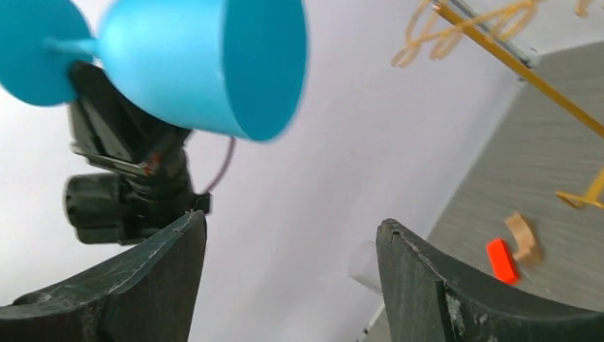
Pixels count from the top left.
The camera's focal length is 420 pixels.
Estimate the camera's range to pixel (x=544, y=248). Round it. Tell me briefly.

Estimated at 0.57 m.

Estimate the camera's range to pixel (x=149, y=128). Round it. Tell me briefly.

Estimated at 0.34 m.

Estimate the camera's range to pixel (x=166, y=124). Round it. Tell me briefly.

Estimated at 0.35 m.

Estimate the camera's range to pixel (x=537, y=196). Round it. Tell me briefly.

Estimated at 0.63 m.

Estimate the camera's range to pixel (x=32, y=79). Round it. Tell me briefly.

Estimated at 0.26 m.

